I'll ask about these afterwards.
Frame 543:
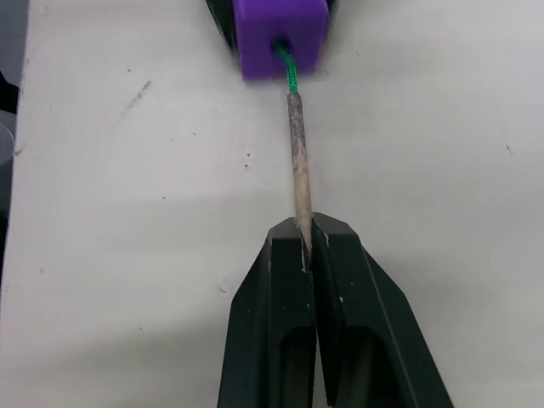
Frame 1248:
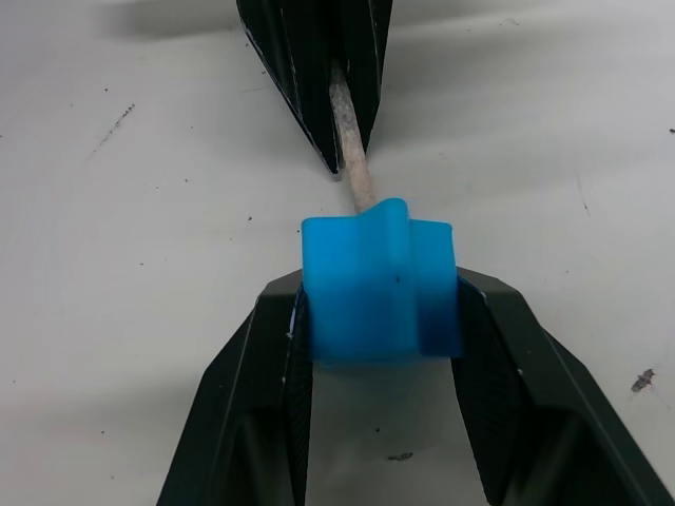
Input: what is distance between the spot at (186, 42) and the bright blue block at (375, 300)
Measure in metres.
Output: 0.107 m.
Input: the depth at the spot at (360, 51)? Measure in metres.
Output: 0.091 m.
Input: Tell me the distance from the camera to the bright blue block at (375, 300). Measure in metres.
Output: 0.075 m.
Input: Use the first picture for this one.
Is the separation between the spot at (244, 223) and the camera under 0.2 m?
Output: Yes.
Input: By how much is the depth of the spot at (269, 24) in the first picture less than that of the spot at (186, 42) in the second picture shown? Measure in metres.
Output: 0.029 m.
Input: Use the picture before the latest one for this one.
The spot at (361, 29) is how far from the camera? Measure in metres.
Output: 0.135 m.
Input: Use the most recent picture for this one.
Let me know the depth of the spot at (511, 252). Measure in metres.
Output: 0.109 m.
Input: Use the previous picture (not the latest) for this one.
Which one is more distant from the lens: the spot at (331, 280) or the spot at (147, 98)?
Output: The spot at (147, 98).
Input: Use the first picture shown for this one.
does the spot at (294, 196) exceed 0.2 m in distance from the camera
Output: No.
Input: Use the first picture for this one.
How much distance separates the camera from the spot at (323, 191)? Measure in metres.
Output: 0.106 m.
